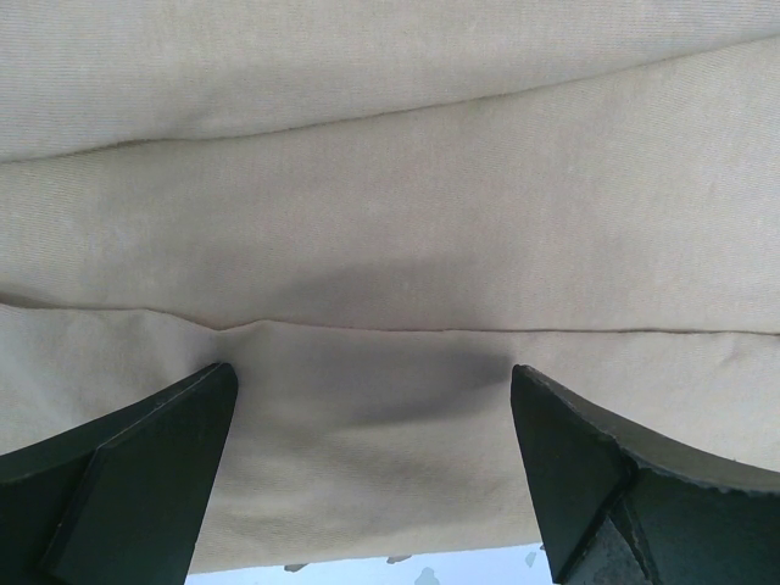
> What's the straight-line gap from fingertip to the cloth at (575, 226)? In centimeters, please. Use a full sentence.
Distance from the claw tips to the cloth at (575, 226) is estimated at 8.0 centimetres.
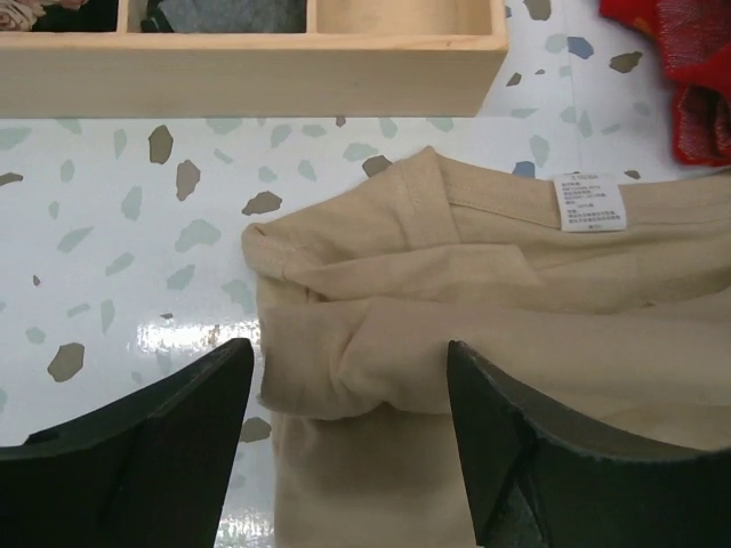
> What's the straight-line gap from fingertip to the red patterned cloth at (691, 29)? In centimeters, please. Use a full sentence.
Distance from the claw tips to the red patterned cloth at (691, 29) is estimated at 21.5 centimetres.
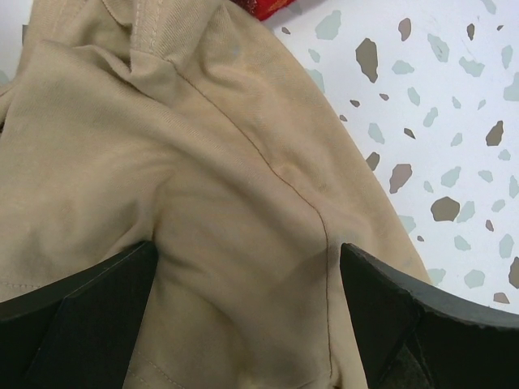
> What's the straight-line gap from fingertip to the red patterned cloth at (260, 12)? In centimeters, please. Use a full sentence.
Distance from the claw tips to the red patterned cloth at (260, 12) is estimated at 11.8 centimetres.
